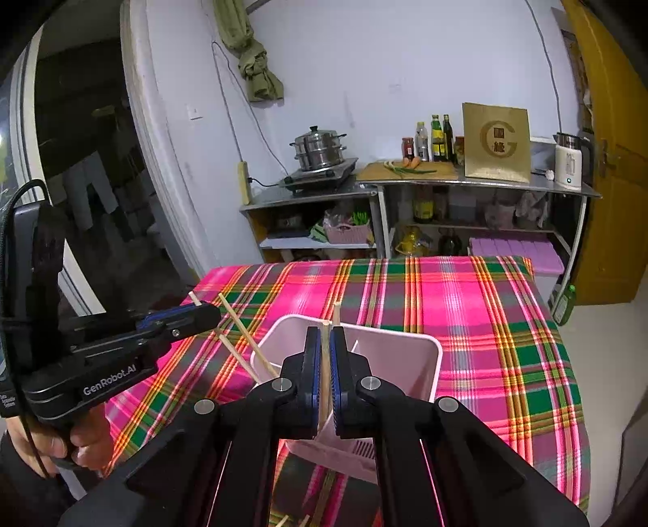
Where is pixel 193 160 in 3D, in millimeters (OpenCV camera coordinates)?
(-605, -523, 976)

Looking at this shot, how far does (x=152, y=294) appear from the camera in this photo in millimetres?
2118

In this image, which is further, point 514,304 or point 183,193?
point 183,193

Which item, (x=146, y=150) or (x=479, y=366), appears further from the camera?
(x=146, y=150)

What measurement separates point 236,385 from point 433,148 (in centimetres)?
137.7

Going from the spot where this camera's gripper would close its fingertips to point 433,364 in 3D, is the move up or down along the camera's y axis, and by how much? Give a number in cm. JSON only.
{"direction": "down", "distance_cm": 3.1}

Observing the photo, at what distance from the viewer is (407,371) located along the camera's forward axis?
198 mm

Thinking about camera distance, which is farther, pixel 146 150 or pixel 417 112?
pixel 417 112

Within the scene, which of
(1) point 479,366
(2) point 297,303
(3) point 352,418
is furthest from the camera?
(2) point 297,303

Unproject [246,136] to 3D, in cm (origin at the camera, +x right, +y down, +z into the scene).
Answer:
(-43.4, -77.6, 122.5)

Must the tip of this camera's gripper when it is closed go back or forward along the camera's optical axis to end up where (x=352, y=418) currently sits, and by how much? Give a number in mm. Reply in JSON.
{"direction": "back", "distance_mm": 62}

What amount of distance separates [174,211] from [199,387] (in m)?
0.98

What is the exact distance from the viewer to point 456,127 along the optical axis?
3.416 feet

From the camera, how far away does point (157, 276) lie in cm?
243.0

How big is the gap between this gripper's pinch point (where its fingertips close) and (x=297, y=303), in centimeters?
34.4

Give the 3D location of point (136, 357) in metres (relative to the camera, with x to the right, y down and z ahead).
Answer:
(-0.092, 0.042, 0.093)

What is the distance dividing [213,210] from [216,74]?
78.6 cm

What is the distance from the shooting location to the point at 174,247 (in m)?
1.68

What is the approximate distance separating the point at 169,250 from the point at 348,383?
2123 mm

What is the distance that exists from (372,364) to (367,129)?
54.80 inches

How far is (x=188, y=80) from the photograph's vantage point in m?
0.82

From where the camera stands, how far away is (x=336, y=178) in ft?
3.42

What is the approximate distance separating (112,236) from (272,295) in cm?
295.2

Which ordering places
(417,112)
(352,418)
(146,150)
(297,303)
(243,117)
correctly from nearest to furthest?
(352,418), (297,303), (146,150), (417,112), (243,117)

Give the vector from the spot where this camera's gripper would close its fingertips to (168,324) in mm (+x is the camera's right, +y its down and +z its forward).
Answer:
(-98, -4, 4)

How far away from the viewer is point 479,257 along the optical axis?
452 mm

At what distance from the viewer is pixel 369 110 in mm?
1178
